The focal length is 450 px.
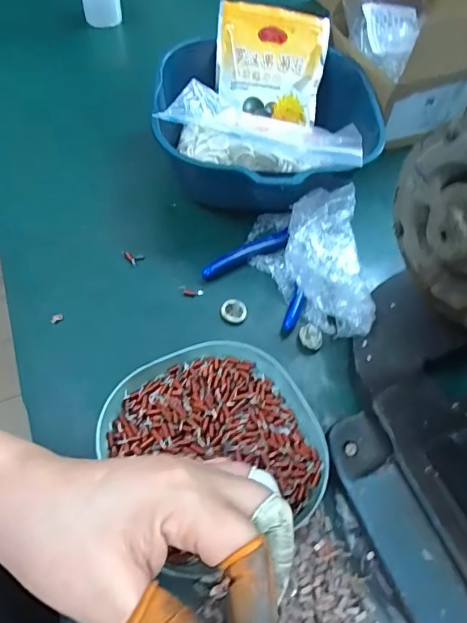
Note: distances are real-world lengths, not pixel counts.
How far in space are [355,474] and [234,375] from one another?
0.335 feet

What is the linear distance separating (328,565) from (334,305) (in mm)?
173

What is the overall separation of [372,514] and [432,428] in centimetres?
6.6

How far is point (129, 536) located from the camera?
176 mm

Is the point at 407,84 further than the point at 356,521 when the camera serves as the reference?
Yes

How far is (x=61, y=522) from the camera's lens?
7.07 inches

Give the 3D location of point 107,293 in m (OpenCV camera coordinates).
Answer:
(-0.106, -0.015, 0.381)

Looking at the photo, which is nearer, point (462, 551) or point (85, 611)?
point (85, 611)

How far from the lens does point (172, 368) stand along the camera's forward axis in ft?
1.044

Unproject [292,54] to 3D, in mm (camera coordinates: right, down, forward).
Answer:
(58, -255, 450)

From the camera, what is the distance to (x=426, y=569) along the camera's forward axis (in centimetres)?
25.5

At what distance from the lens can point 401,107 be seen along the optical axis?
1.435 feet

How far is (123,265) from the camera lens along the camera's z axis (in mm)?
394

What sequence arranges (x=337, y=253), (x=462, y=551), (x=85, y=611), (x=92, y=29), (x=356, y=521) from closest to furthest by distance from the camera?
(x=85, y=611) < (x=462, y=551) < (x=356, y=521) < (x=337, y=253) < (x=92, y=29)

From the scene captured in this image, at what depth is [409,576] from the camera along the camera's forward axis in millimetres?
256

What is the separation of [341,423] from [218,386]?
88 millimetres

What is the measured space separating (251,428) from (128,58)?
2.219 ft

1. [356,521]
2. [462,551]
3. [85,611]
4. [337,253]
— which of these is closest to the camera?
[85,611]

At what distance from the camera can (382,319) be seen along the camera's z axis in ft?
1.171

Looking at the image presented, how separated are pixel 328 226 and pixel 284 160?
6.8 cm

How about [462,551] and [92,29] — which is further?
[92,29]

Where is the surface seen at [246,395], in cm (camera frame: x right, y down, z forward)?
(0.9, 5.8, 31.2)

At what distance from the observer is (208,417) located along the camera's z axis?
0.984 feet
